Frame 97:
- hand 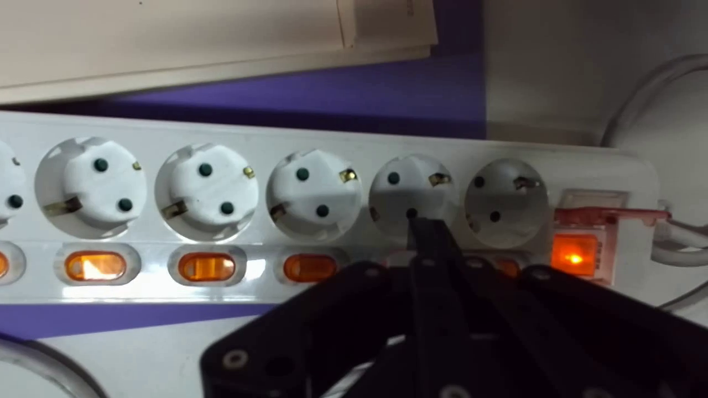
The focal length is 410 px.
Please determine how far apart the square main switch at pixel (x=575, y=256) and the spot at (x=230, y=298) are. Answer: 16 cm
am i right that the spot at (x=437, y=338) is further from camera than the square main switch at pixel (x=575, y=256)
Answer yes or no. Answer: No
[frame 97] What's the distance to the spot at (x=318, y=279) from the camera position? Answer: 17 cm
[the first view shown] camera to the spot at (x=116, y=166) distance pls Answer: 17 cm
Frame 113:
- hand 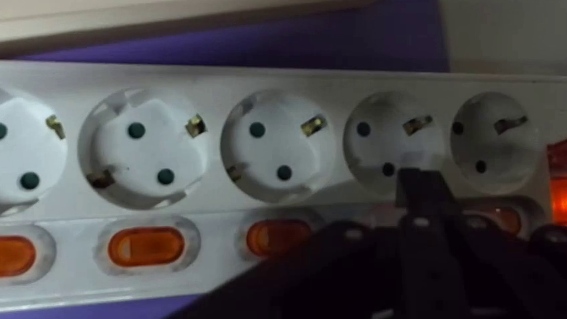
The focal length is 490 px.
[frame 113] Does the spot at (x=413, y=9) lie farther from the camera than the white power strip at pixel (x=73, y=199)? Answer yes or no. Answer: Yes
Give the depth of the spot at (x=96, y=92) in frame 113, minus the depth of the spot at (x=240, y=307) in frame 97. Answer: -5 cm
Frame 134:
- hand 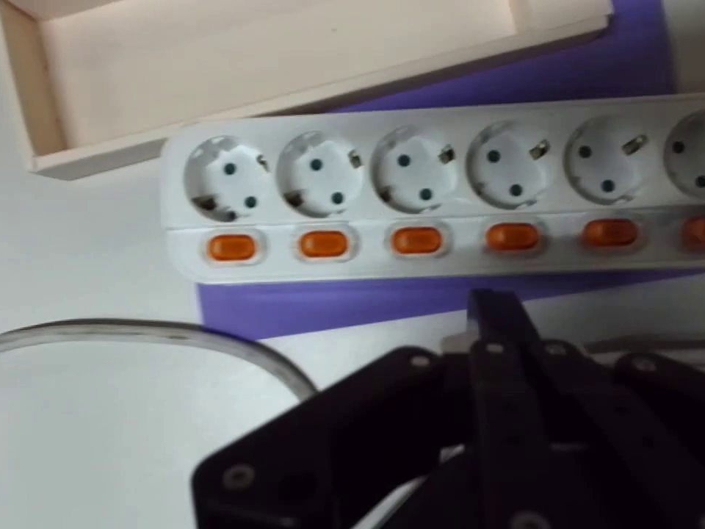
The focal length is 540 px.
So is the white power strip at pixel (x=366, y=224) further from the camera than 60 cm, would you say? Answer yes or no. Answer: No
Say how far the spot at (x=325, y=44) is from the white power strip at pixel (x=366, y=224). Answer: 10 cm
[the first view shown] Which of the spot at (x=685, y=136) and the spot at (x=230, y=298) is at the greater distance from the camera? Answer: The spot at (x=685, y=136)
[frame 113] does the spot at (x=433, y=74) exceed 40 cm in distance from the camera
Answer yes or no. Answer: No
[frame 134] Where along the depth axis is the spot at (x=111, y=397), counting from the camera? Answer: 30 cm
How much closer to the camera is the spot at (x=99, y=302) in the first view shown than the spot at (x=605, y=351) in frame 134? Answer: 10 cm
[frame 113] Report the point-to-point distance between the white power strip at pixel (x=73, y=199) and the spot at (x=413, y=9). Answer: 16 cm
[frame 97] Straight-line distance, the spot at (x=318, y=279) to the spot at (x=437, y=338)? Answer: 9 cm
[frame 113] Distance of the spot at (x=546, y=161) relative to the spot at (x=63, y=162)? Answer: 17 cm
